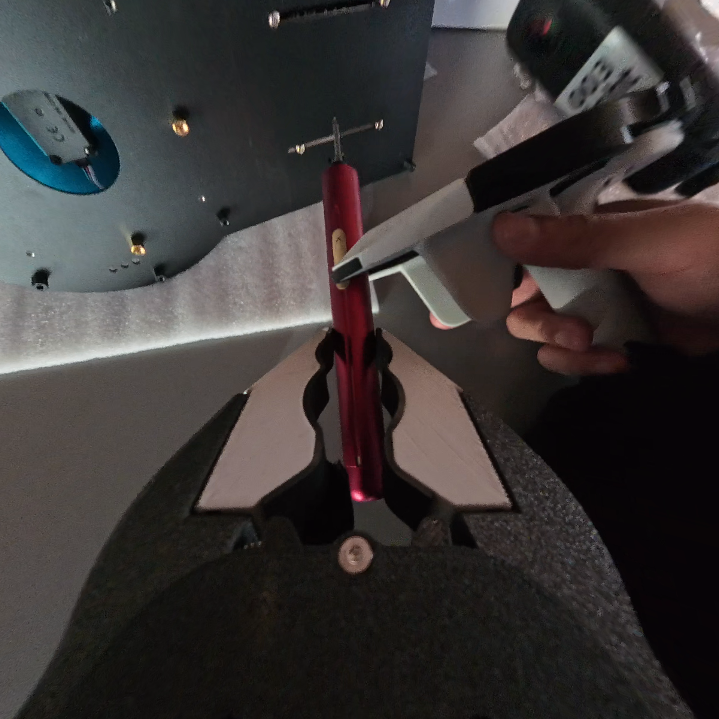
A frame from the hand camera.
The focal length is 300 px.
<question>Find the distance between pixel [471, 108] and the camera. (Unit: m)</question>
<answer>About 0.266 m</answer>
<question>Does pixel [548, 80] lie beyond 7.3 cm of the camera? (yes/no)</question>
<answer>Yes</answer>
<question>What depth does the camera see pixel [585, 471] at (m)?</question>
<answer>About 0.156 m</answer>
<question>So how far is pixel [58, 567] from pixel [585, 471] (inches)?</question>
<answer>About 10.9 in</answer>
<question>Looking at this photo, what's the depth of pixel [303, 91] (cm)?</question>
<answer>About 16.7 cm</answer>
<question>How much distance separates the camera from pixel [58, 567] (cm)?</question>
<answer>About 15.6 cm</answer>
